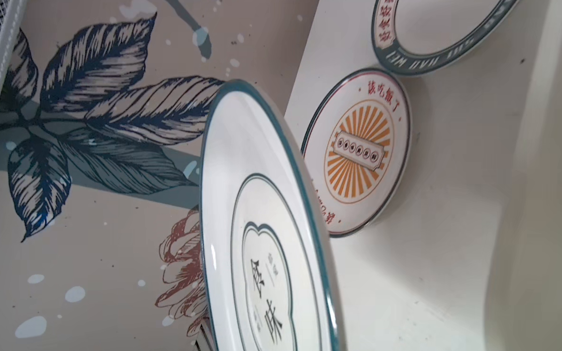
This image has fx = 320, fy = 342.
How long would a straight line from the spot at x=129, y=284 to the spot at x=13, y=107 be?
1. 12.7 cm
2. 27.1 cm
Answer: 2
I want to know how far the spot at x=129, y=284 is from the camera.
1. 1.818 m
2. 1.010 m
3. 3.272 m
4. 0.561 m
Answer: 4
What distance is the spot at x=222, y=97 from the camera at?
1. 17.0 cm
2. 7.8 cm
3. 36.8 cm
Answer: 1
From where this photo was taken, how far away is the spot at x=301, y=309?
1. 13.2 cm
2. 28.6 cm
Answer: 1
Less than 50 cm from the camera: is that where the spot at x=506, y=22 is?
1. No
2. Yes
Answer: 2
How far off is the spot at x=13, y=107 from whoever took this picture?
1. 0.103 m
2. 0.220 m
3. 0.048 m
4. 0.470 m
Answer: 4
